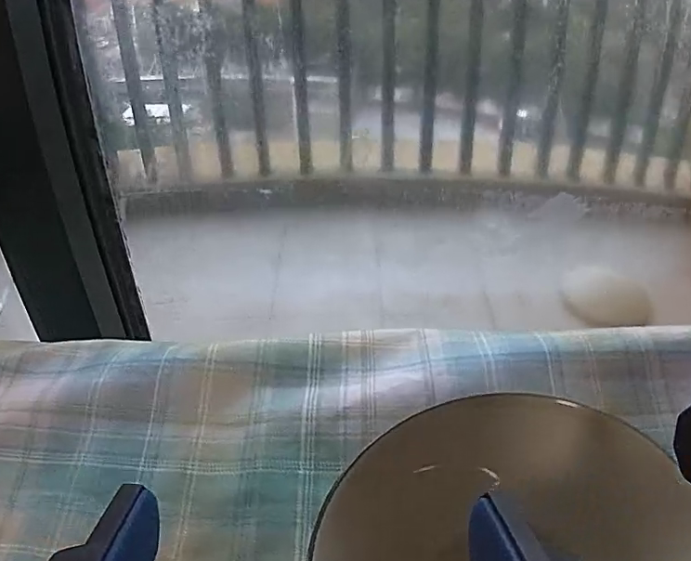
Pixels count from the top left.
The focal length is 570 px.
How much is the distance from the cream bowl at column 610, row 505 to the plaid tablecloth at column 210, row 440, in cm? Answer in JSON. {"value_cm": 16.9}
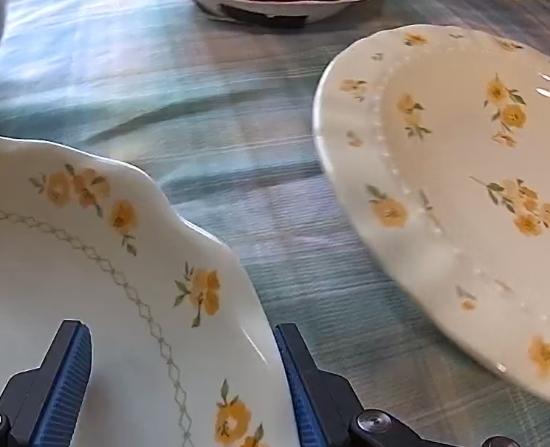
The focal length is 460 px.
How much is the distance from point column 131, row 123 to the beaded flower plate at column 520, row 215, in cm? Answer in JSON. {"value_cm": 17.7}
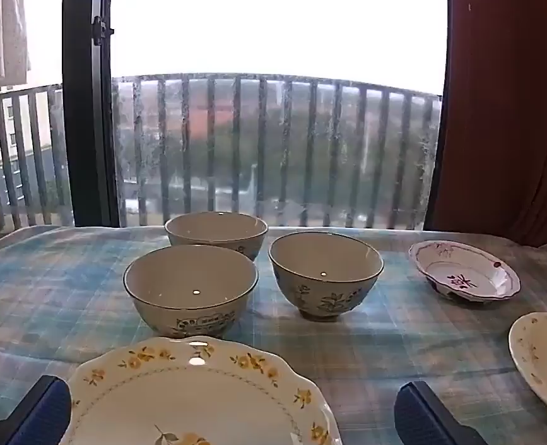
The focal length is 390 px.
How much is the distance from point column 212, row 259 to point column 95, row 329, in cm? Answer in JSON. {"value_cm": 14.5}
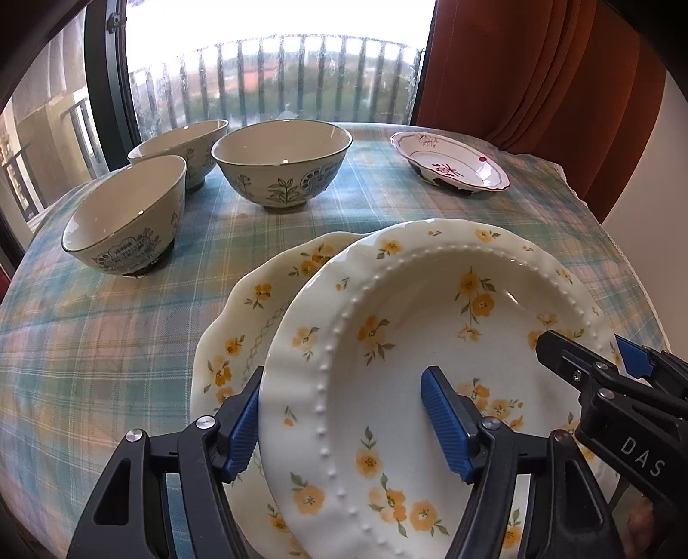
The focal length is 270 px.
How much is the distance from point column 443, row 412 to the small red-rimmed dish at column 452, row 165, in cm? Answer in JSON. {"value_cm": 37.0}
